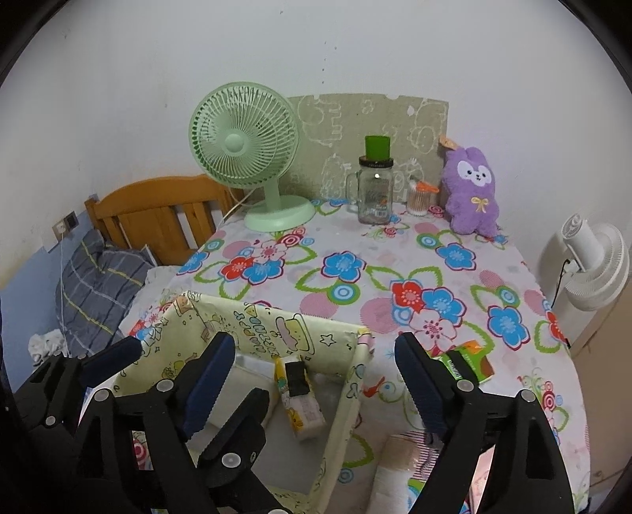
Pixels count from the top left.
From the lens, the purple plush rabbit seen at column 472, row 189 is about 0.42 meters away.
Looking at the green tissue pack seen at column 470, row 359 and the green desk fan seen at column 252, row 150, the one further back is the green desk fan.
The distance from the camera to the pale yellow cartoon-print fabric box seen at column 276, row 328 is 0.21 meters.
